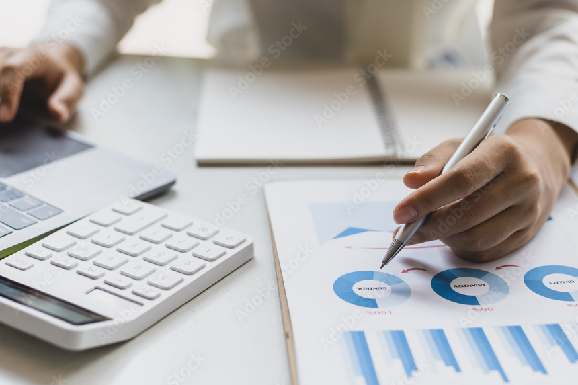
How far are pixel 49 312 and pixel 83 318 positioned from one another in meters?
0.02

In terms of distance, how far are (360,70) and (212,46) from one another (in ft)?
1.11

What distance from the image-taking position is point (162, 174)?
58cm

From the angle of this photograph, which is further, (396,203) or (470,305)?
(396,203)

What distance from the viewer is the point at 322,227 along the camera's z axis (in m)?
0.51

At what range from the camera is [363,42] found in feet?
3.11

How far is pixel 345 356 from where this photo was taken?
359 millimetres

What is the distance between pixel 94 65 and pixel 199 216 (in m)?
0.46

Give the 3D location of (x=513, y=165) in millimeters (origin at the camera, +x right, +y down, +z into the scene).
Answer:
(190, -23, 459)

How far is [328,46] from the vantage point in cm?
103

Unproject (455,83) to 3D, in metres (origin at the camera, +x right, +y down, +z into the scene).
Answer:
(0.26, -0.17, 0.86)

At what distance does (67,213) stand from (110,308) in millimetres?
159

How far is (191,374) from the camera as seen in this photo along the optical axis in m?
0.36

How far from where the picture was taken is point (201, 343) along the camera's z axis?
1.25 feet

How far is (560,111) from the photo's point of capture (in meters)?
0.61

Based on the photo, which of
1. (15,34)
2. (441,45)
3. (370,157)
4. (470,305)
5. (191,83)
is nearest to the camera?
(470,305)

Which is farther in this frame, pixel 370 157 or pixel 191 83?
pixel 191 83

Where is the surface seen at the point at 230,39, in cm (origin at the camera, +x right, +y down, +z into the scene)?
(-11, -29, 104)

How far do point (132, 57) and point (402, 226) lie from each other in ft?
2.25

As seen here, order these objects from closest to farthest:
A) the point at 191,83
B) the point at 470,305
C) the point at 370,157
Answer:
1. the point at 470,305
2. the point at 370,157
3. the point at 191,83

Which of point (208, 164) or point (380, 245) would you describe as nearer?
point (380, 245)

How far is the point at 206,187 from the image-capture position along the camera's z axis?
0.59 metres

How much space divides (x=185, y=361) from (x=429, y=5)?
2.77 feet
